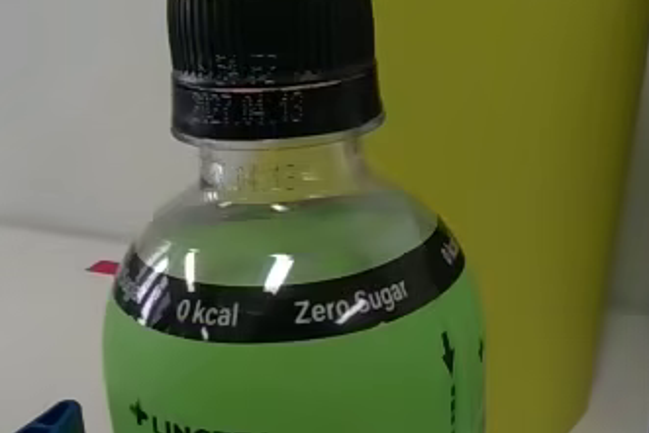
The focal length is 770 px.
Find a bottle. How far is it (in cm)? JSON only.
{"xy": [295, 388], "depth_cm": 10.0}
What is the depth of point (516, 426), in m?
0.313
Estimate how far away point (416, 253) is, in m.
0.111
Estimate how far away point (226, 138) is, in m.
0.103
